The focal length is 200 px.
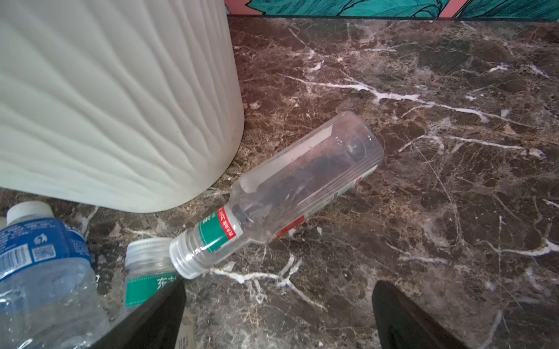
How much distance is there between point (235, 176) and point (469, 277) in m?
0.261

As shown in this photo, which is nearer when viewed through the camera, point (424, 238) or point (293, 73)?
point (424, 238)

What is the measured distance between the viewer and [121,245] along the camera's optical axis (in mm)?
217

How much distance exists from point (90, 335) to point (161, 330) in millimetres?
130

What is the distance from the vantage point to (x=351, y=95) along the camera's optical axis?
26.9 cm

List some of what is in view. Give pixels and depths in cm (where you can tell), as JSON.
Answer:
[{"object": "blue-label bottle", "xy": [39, 259]}, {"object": "green-label bottle", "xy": [148, 272], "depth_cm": 16.5}]

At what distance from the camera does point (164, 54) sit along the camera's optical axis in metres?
0.102

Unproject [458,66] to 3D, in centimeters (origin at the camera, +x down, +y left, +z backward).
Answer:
(-15.2, -25.8, -27.8)

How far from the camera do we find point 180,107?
0.128 m

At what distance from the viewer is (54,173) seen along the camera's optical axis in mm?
110

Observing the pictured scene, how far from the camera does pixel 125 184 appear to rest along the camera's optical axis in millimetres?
147

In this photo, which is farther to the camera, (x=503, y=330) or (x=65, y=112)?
(x=503, y=330)

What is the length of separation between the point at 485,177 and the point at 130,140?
34.4 centimetres

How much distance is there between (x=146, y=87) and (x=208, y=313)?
0.623ft

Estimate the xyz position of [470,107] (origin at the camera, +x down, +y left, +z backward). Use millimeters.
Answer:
(-89, -253, -255)

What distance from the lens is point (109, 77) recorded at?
8.7cm

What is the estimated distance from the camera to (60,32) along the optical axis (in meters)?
0.068

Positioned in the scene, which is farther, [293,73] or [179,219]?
[293,73]
